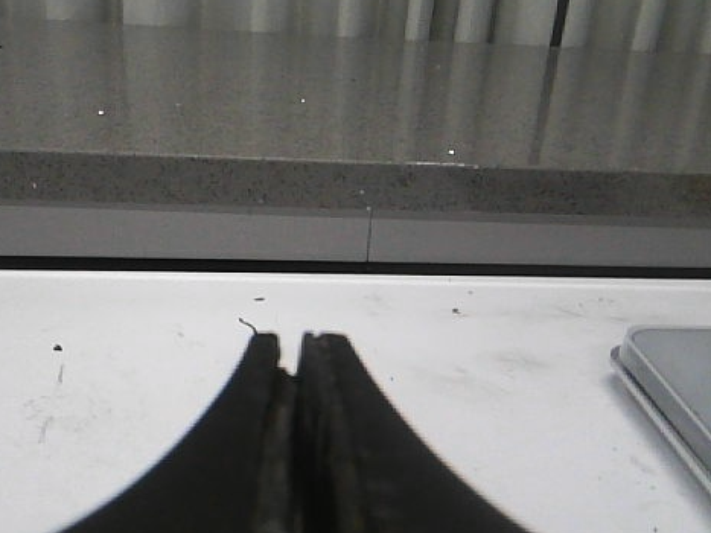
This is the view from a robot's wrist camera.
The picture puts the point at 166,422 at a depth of 16 in.
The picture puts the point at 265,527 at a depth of 3 in.
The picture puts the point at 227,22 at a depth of 45 in.
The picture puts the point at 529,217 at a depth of 24 in.
